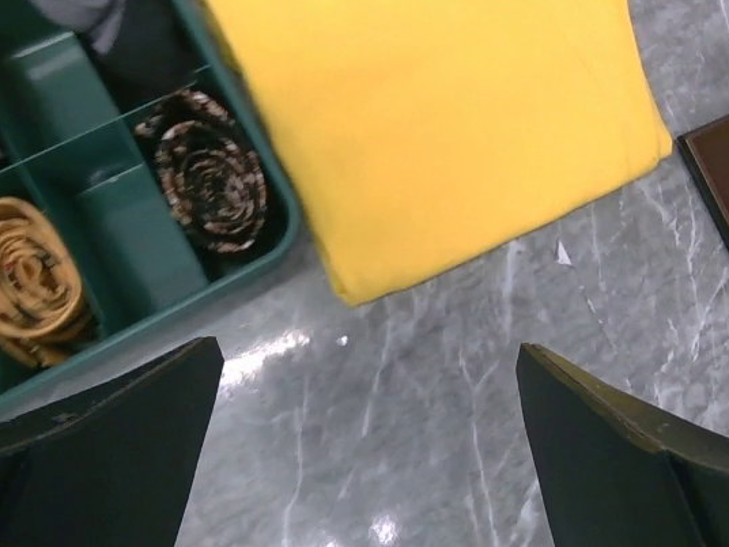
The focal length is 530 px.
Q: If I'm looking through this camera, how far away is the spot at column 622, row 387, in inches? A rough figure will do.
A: 15 in
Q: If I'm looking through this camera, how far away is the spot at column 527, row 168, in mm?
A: 371 mm
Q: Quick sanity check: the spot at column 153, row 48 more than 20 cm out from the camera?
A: yes
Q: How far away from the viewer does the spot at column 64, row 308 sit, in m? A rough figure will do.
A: 0.30 m
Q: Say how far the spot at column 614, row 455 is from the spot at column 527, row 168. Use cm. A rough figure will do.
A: 31 cm
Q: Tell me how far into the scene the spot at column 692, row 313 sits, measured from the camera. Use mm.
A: 399 mm
